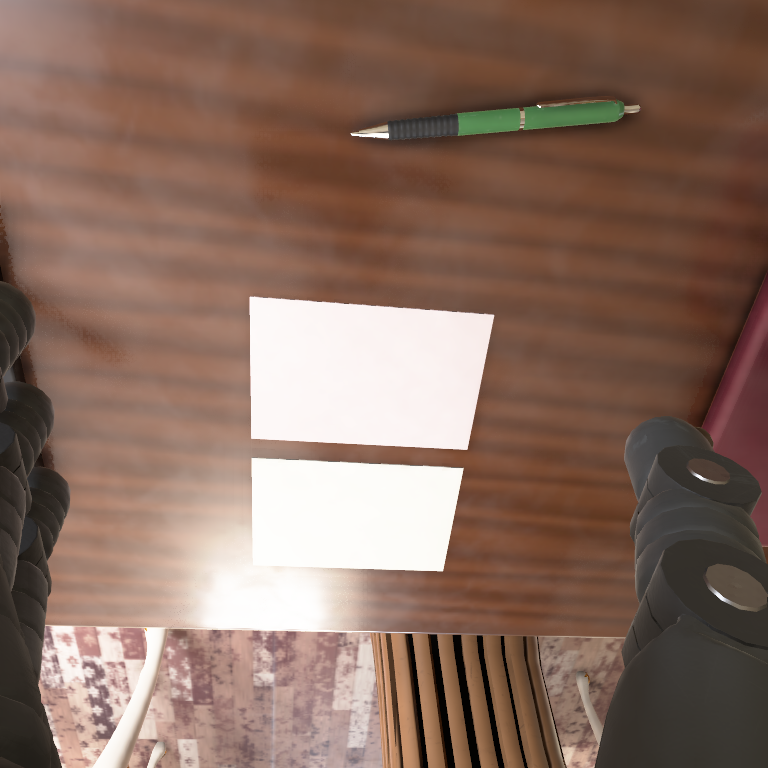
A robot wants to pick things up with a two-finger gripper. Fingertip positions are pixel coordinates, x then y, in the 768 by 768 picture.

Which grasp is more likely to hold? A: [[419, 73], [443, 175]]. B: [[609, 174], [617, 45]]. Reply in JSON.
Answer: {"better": "A", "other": "off_balance"}

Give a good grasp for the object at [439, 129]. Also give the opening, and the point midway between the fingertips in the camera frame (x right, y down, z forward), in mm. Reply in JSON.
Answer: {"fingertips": [[493, 156], [494, 83]], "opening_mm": 33, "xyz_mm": [54, -130, 283]}

